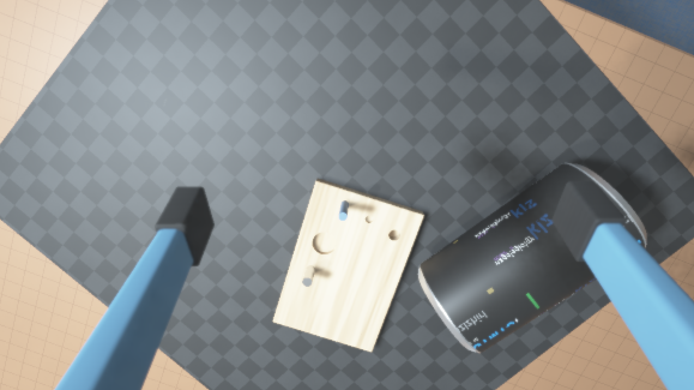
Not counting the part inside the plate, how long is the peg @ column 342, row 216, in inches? 1.1
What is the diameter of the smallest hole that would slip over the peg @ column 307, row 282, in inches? 0.3
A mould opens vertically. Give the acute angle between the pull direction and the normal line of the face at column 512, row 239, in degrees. 51
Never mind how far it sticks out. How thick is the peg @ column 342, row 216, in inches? 0.2
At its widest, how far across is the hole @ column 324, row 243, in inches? 0.7
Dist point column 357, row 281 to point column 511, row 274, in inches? 4.3
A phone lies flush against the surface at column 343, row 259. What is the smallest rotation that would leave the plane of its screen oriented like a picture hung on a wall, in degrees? 90
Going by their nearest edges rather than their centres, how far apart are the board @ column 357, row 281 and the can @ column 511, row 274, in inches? 0.4
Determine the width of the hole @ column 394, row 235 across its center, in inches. 0.3
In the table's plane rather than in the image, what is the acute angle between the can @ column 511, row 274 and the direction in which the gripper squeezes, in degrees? 38
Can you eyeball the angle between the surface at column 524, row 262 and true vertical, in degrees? 63
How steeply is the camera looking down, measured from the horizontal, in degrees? 74
